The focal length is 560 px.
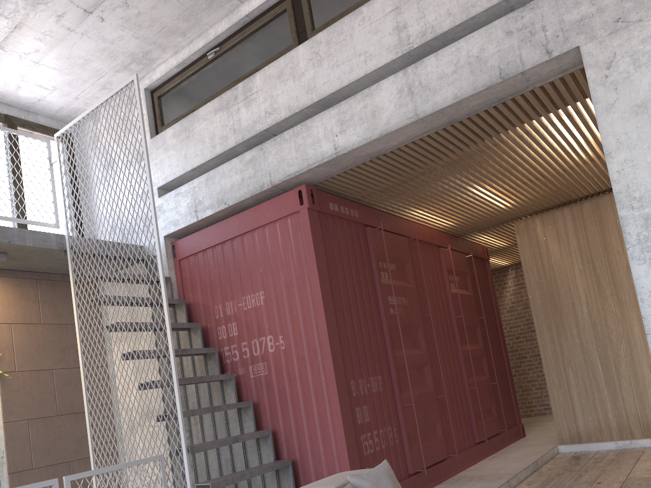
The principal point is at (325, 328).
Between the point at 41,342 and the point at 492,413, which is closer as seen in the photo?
the point at 41,342

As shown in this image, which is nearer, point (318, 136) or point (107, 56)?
point (318, 136)

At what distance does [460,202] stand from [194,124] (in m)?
3.16

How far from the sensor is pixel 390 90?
4.47 meters

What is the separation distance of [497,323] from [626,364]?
220 centimetres

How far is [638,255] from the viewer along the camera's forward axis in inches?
136

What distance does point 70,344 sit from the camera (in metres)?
6.25

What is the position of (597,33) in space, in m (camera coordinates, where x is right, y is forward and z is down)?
(1.75, 3.59, -1.89)

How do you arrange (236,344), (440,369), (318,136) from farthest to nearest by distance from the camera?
(440,369) > (236,344) > (318,136)

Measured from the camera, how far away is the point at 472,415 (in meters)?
7.23

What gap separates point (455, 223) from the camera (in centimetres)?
760

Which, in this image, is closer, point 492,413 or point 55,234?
point 55,234

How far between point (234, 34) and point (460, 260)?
4.19 meters

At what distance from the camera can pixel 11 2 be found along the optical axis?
16.2 ft

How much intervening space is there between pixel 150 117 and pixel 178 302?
2.20 metres

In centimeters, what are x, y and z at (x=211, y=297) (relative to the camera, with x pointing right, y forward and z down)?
(-120, 586, -32)

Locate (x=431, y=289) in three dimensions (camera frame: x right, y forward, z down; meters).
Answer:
(1.35, 7.07, -0.49)

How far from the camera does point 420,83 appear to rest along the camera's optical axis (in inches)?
170

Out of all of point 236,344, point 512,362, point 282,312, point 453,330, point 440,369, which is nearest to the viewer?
point 282,312

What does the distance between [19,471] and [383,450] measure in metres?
3.62

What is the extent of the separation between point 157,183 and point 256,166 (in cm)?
149

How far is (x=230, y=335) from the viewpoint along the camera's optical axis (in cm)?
569

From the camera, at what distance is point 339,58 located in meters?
4.76
